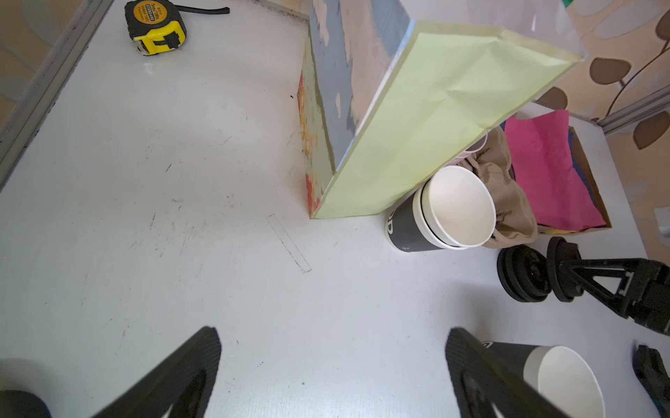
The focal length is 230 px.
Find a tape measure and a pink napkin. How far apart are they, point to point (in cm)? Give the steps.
Tape measure: at (157, 29), depth ≈ 32.4 cm
Pink napkin: at (550, 182), depth ≈ 42.1 cm
Offset in the image plane ≈ 66.3 cm
Depth offset = 42.1 - 32.4 = 9.7 cm
Distance = √(offset in the image plane² + depth offset²) = √(66.3² + 9.7²) = 67.0 cm
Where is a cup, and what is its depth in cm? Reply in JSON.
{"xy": [457, 201], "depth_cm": 26.6}
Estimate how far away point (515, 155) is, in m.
0.422
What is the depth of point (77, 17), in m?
0.371
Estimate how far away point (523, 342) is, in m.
0.366
